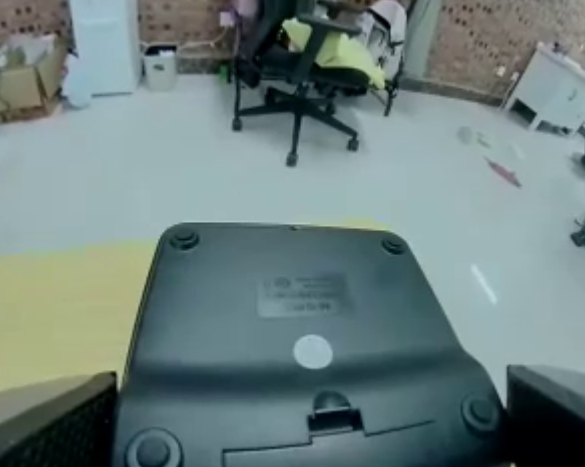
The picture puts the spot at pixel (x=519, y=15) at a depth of 1.8 m.
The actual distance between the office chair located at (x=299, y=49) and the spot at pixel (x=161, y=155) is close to 0.8 m.
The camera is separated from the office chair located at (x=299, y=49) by 1.1 m.
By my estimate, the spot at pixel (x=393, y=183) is 1.5 m from the camera.
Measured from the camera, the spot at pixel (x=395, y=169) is 1.5 m away.
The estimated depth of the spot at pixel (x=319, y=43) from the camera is 1.0 m.
